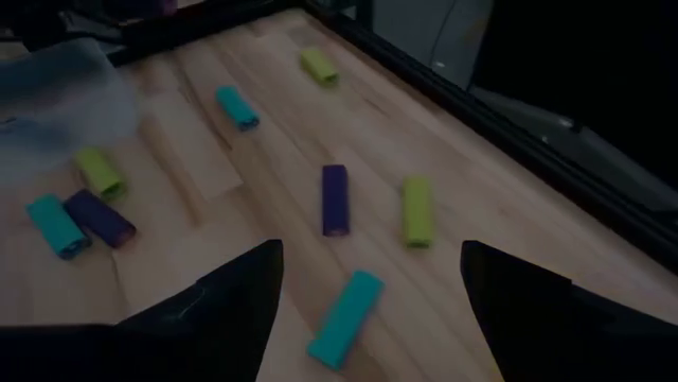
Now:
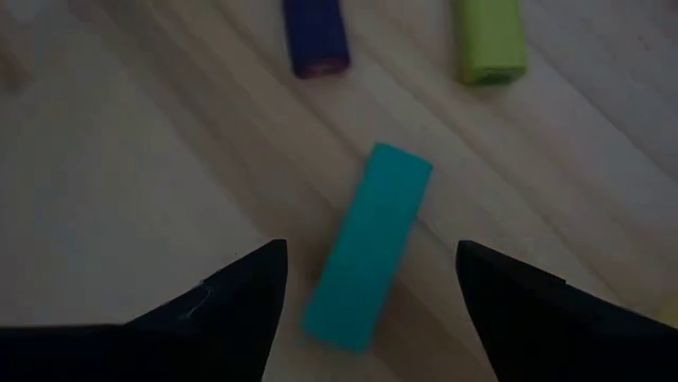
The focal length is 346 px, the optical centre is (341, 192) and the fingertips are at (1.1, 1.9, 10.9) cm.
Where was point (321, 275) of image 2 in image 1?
[321, 328]
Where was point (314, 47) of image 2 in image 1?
[333, 220]
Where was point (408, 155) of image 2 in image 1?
[371, 275]
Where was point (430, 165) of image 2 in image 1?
[382, 282]
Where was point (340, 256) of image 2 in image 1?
[332, 318]
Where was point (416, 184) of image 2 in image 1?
[374, 289]
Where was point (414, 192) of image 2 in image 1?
[372, 293]
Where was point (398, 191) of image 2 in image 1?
[364, 292]
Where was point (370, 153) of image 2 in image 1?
[353, 275]
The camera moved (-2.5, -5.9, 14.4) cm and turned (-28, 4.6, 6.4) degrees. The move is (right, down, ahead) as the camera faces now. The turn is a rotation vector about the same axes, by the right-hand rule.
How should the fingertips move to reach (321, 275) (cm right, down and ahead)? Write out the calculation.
Same point in image 1: (321, 328)
Lens distortion: small
With the camera's turn undone = (321, 328) rotated by (28, -4.6, -6.4) degrees = (300, 156)
Disparity in y = 156 - 275 = -119 px
Pixels from centre = 156 - 192 = -36 px
Depth = (focal length * move down - pixels from centre * move ahead) / disparity = (346 * (-5.9) - (-36) * 14.4) / (-119) = (-2041.4 - (-518.4)) / (-119) = -1523 / (-119) = 12.8 cm
Right of the camera = (x - centre x) * depth / focal length = (321 - 341) * 12.8 / 346 = -0.7 cm
Down from the camera = (y - centre y) * depth / focal length = (275 - 192) * 12.8 / 346 = 3.1 cm
Offset = (right, down, depth) - fingertips = (-0.7, 3.1, 12.8) - (1.1, 1.9, 10.9) = (-1.8, 1.2, 1.9) cm
Would the fingertips close on that exact spot? no
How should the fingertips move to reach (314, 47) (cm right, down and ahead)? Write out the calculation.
Same point in image 1: (333, 220)
Lens distortion: small, but the shift is too small to rely on once the turn is undone
Depth by eye: about 13.9 cm
Right of the camera = (x - centre x) * depth / focal length = (314 - 341) * 13.9 / 346 = -1.1 cm
Down from the camera = (y - centre y) * depth / focal length = (47 - 192) * 13.9 / 346 = -5.8 cm
Offset = (right, down, depth) - fingertips = (-1.1, -5.8, 13.9) - (1.1, 1.9, 10.9) = (-2.2, -7.7, 3.0) cm
Would the fingertips close on that exact spot? no
